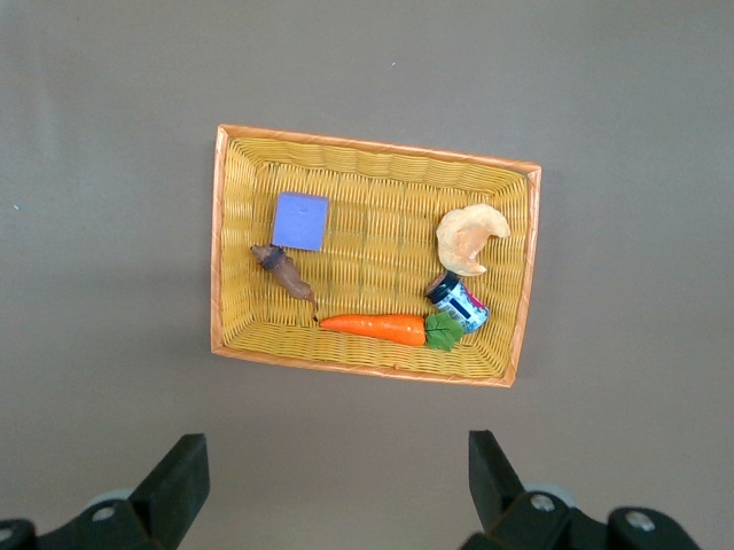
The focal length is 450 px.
[request] The pale croissant toy at pixel (465,229) - up or down from the tool axis in the wrist image?
[reply] up
[request] Compute the left/right, up/down and forward/back components of the move to the cube at pixel (299,228), in the hand frame. Measure in mm.
[reply] 69 left, 74 up, 379 forward
[request] How far are the gripper fingertips from the carrot at pixel (404,329), in mm? Number only.
[reply] 426
[request] In the direction the gripper is pointing, how far off is the pale croissant toy at pixel (465,229), in mm? Number only.
[reply] 397
[request] How far do I need to slide sideways to line up with the pale croissant toy at pixel (465,229), in mm?
[reply] 133 right
